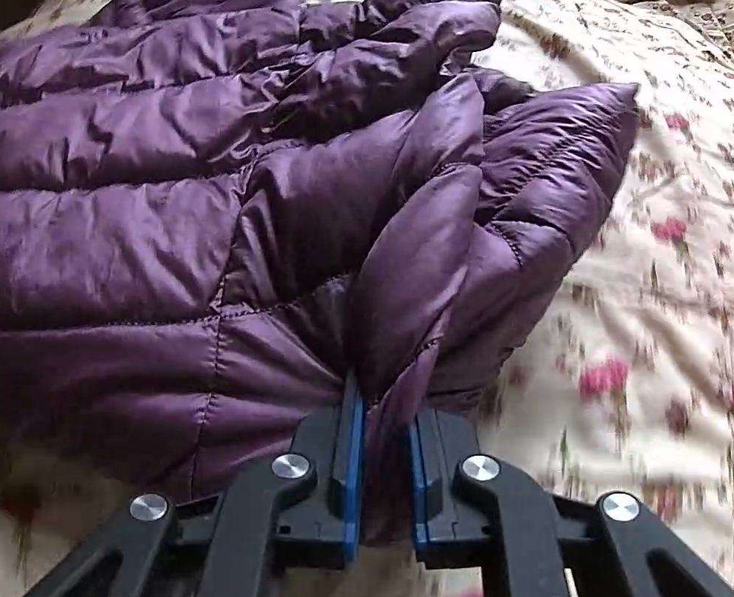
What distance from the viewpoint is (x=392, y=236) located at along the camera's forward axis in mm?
115

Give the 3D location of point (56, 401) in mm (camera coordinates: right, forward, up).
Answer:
(-99, 118, -34)

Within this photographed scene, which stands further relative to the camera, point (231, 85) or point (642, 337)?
point (642, 337)

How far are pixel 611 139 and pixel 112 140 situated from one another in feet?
0.604

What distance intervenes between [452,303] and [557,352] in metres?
0.116

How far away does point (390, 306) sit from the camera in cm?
10.9

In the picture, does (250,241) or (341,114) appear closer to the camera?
(250,241)

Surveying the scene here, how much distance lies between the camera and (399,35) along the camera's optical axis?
15.7cm

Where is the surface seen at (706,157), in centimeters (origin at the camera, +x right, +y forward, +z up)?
(25.3, 25.9, 10.1)

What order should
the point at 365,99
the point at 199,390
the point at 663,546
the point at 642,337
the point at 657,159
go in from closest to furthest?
the point at 663,546, the point at 199,390, the point at 365,99, the point at 642,337, the point at 657,159

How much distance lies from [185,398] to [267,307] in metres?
0.036

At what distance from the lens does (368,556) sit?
6.28 inches

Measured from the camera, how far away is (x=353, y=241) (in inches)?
5.25

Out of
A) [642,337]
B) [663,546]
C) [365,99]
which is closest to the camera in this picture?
[663,546]

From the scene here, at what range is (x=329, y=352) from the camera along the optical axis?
0.412ft

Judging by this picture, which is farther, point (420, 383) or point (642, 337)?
point (642, 337)

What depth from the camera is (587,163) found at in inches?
5.02

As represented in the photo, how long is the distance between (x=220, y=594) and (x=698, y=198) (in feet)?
1.067

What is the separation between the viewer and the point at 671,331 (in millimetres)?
201

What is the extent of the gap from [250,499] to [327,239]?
0.083 metres

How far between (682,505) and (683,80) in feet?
1.157

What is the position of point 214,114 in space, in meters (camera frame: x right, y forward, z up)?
(-0.059, 0.157, 0.069)

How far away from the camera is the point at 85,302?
0.121 m
